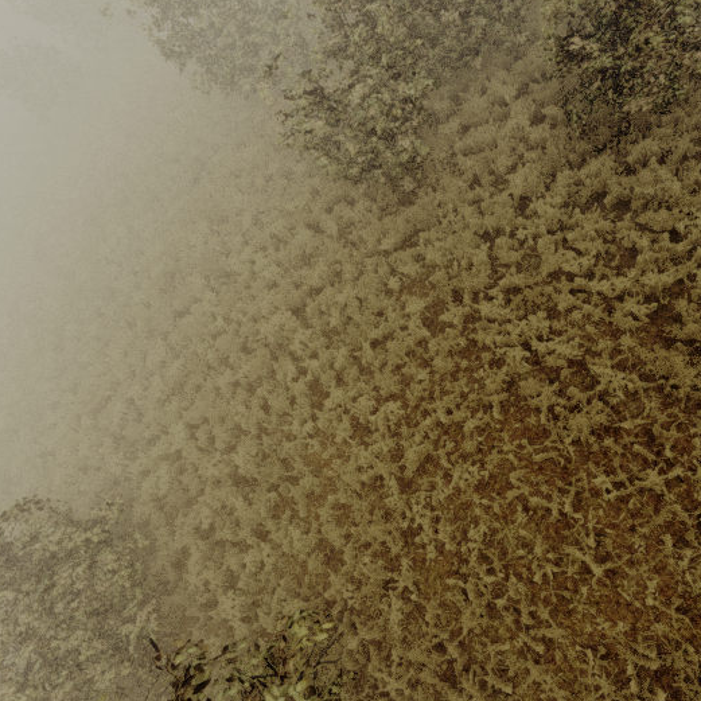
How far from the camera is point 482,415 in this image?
7.79 metres

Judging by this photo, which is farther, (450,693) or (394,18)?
(394,18)

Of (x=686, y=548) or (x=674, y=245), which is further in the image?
(x=674, y=245)

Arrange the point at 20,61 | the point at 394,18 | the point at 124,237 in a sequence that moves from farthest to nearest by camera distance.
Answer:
the point at 20,61 > the point at 124,237 > the point at 394,18

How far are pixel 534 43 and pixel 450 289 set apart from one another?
6.68m

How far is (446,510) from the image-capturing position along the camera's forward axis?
7269 mm

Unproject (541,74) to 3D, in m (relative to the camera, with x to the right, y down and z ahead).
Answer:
(4.55, -6.60, 10.23)

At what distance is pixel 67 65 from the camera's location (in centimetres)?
2392

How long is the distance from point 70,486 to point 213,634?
20.4ft

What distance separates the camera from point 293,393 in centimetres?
962

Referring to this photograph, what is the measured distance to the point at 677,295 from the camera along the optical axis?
7.26 meters

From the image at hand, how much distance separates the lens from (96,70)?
25.7 m

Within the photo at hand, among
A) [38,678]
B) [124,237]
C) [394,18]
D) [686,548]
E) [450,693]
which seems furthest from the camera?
[124,237]

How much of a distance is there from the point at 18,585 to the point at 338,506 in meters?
6.11

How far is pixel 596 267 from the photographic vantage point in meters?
8.01

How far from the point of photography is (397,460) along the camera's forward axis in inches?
329

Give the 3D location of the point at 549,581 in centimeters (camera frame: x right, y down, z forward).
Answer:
(296, 345, 663)

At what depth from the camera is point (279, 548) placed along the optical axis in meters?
8.79

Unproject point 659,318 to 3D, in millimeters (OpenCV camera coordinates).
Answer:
(5090, -541, 7246)

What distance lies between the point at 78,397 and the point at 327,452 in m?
9.28

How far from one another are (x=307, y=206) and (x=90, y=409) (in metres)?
9.05
